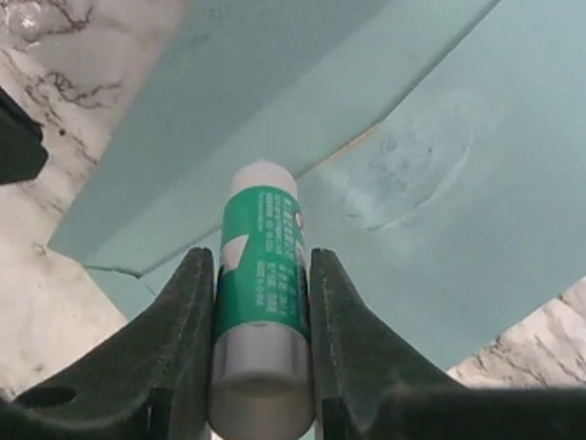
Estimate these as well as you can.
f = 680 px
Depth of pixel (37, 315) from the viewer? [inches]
10.3 inches.
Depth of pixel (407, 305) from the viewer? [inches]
9.4 inches.
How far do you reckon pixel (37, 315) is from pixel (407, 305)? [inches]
5.5 inches.
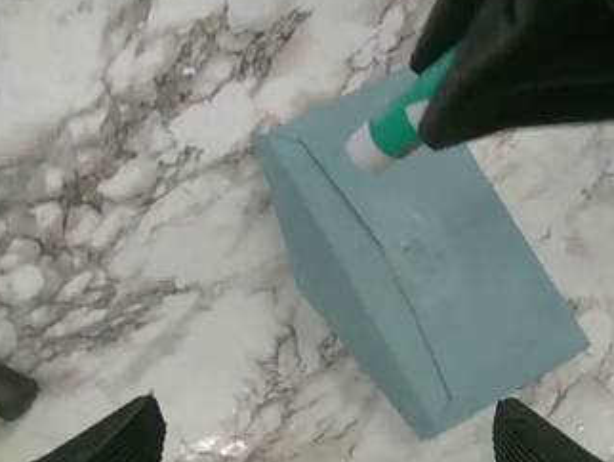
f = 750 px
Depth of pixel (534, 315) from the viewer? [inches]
18.0 inches.
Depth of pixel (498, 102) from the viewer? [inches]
8.7 inches.
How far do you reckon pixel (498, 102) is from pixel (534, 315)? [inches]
10.5 inches.
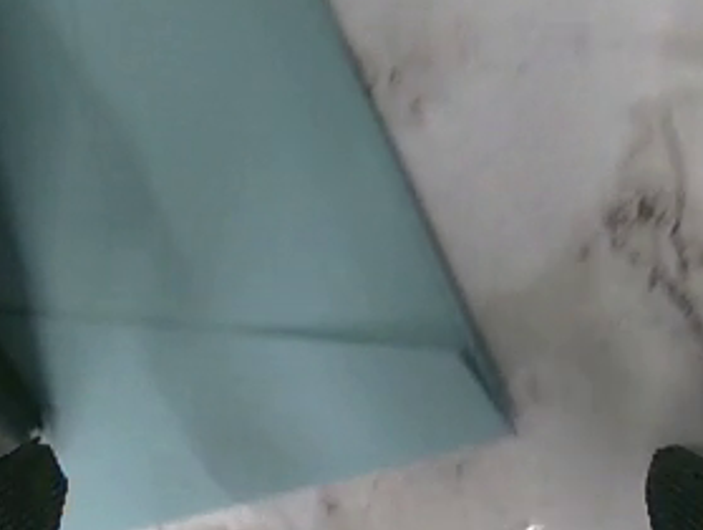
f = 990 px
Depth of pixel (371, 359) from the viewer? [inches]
6.4 inches.
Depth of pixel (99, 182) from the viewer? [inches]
6.7 inches.
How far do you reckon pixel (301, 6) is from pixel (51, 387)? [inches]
3.6 inches.
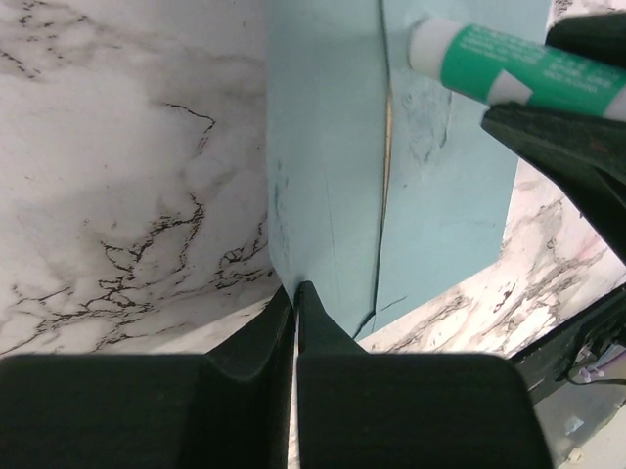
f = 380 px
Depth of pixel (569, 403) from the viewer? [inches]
21.7 inches.
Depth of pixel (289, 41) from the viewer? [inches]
4.3 inches.
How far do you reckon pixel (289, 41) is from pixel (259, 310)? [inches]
3.8 inches.
